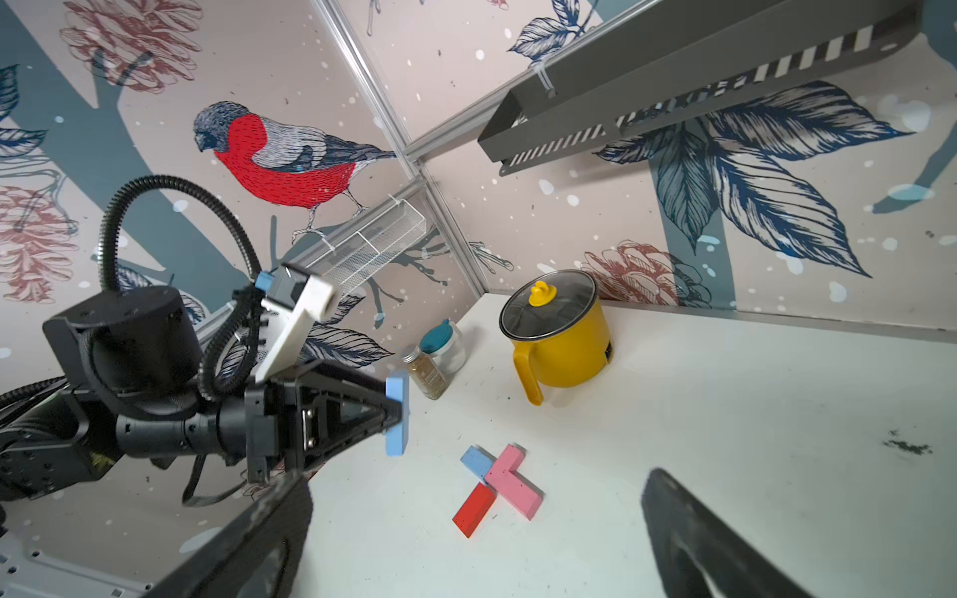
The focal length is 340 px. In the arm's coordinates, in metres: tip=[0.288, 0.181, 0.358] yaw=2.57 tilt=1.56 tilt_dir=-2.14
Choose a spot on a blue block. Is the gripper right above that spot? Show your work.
Blue block: pixel (397, 382)
Going straight down, the gripper lands: below the image
Gap right in the image ≈ -0.101 m
Gap up in the image ≈ 0.151 m
Image right, in the arm's axes = (cos(yaw), sin(yaw)) = (cos(2.57), sin(2.57)) = (-0.841, 0.541)
Image up, in the arm's axes = (-sin(yaw), cos(yaw)) = (-0.541, -0.841)
Move = gap right * image right + gap up * image up = -0.101 * (-0.841, 0.541) + 0.151 * (-0.541, -0.841) = (0.003, -0.182) m
New position = tip + move = (0.288, 0.181) + (0.003, -0.182) = (0.291, -0.001) m
Distance to move = sqrt(0.003^2 + (-0.182)^2) = 0.182 m
Lined up (within 0.02 m)? 0.182 >= 0.02, so no
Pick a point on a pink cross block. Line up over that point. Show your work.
Pink cross block: pixel (510, 487)
Going straight down, the gripper lands: below the image
Gap right in the image ≈ -0.110 m
Gap up in the image ≈ 0.238 m
Image right, in the arm's axes = (cos(yaw), sin(yaw)) = (cos(2.57), sin(2.57)) = (-0.841, 0.541)
Image up, in the arm's axes = (-sin(yaw), cos(yaw)) = (-0.541, -0.841)
Move = gap right * image right + gap up * image up = -0.110 * (-0.841, 0.541) + 0.238 * (-0.541, -0.841) = (-0.036, -0.260) m
New position = tip + move = (0.288, 0.181) + (-0.036, -0.260) = (0.252, -0.079) m
Distance to move = sqrt((-0.036)^2 + (-0.260)^2) = 0.262 m
Lined up before the move (within 0.02 m)? 0.262 >= 0.02, so no
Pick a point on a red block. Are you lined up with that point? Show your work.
Red block: pixel (476, 505)
Going straight down, the gripper lands: below the image
Gap right in the image ≈ -0.163 m
Gap up in the image ≈ 0.229 m
Image right, in the arm's axes = (cos(yaw), sin(yaw)) = (cos(2.57), sin(2.57)) = (-0.841, 0.541)
Image up, in the arm's axes = (-sin(yaw), cos(yaw)) = (-0.541, -0.841)
Move = gap right * image right + gap up * image up = -0.163 * (-0.841, 0.541) + 0.229 * (-0.541, -0.841) = (0.013, -0.281) m
New position = tip + move = (0.288, 0.181) + (0.013, -0.281) = (0.301, -0.100) m
Distance to move = sqrt(0.013^2 + (-0.281)^2) = 0.281 m
Lined up (within 0.02 m)? 0.281 >= 0.02, so no
